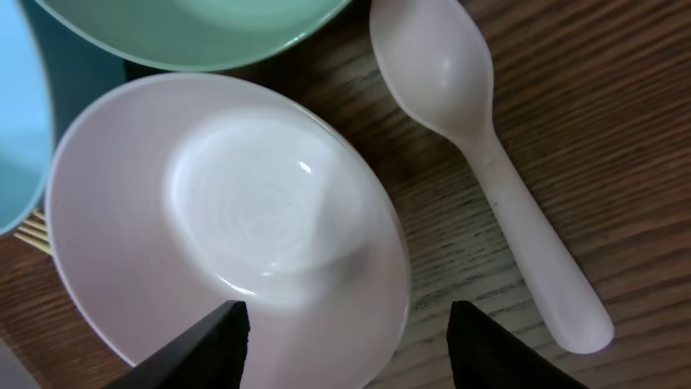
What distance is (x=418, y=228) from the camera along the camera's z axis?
14.2 cm

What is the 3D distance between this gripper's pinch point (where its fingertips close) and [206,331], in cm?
3.6

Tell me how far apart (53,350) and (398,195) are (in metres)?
0.231

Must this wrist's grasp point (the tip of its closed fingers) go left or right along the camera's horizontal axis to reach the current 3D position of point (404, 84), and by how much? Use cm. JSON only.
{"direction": "right", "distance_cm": 2.1}

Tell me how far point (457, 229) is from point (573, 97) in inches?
2.40

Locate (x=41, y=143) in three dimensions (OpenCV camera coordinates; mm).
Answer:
(-138, -23, 159)

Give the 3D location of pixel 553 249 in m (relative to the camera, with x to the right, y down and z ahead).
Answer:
(0.078, 0.021, 0.129)

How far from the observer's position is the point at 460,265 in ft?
0.474

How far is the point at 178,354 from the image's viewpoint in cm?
6.3

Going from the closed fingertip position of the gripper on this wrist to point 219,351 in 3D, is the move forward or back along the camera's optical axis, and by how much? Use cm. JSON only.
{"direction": "back", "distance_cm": 1.8}

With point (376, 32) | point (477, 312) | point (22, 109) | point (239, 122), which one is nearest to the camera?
point (477, 312)

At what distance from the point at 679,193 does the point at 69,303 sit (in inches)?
11.28

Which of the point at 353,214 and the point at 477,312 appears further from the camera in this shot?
the point at 353,214

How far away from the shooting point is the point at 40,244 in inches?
7.08

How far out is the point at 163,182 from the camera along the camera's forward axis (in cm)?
14.7

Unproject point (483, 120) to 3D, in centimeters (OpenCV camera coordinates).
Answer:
(4.6, -2.4, 11.4)

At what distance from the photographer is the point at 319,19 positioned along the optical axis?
0.262 feet

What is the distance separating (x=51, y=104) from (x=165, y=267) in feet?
0.257

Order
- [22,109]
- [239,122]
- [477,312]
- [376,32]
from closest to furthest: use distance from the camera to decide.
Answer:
1. [477,312]
2. [376,32]
3. [239,122]
4. [22,109]

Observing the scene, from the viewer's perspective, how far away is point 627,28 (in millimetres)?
107

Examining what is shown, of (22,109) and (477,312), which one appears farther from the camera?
(22,109)

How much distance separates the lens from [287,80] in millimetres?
132

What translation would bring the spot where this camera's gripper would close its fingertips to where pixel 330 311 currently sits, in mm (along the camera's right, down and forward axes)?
(-5, 16, 55)

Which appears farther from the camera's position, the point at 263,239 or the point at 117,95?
the point at 263,239

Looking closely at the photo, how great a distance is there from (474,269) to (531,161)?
0.160 feet

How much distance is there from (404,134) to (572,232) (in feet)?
0.243

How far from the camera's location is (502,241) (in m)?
0.138
